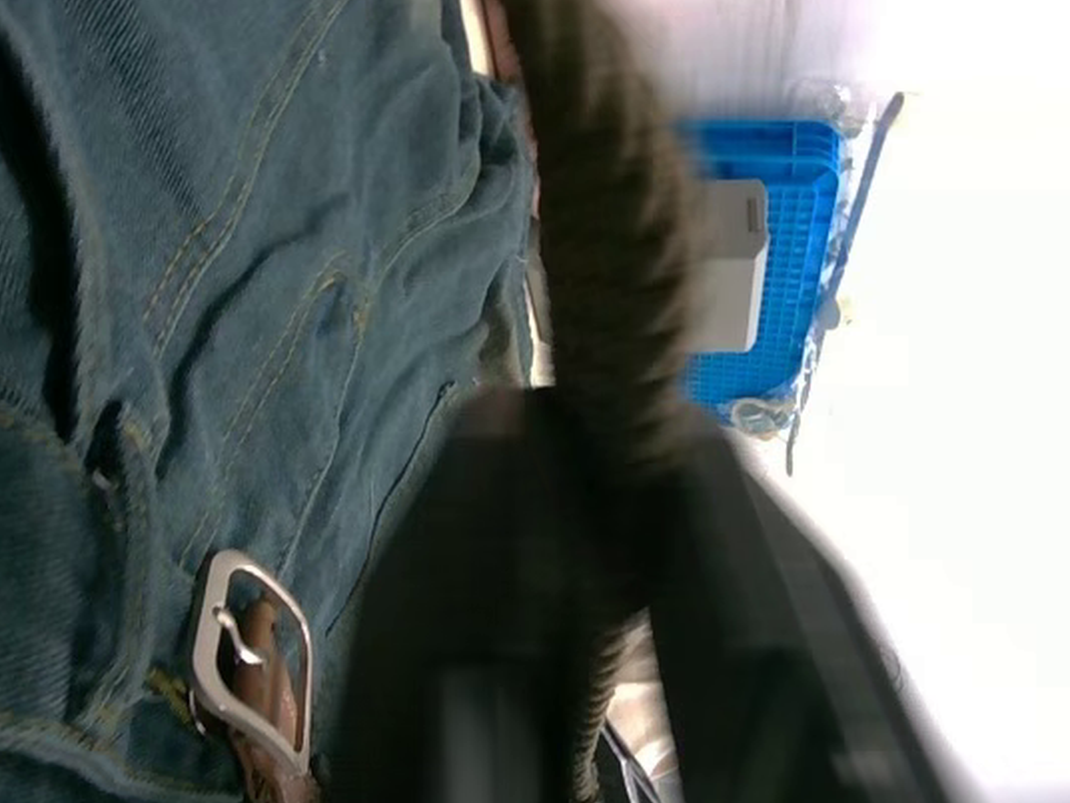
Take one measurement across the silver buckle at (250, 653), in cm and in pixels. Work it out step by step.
Real size ≈ 3.8 cm
Edges: (250, 560), (250, 738)
Apparent size = 738 - 560 = 178 px
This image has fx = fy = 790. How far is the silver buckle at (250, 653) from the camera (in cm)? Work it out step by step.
Depth = focal length · real size / apparent size = 790 · 3.8 / 178 = 16.9 cm
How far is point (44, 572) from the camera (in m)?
0.13
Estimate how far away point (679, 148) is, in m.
0.07
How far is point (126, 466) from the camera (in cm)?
13.8
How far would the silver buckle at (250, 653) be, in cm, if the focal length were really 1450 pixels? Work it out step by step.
Depth = focal length · real size / apparent size = 1450 · 3.8 / 178 = 31.0 cm
